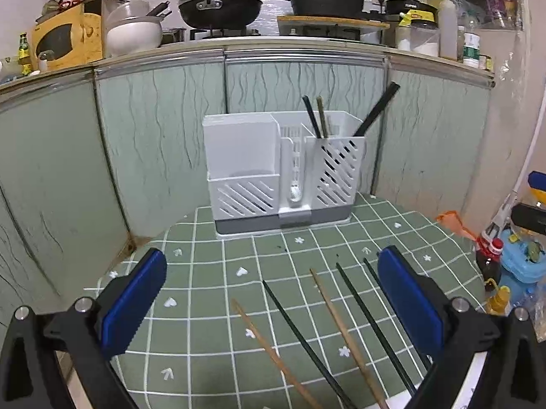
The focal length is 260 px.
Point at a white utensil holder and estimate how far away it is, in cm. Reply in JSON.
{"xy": [274, 175], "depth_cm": 37.1}
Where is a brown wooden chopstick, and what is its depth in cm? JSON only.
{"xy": [262, 341], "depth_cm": 24.5}
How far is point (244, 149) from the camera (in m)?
0.365
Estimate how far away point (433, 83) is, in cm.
61.4
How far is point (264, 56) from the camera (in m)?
0.629
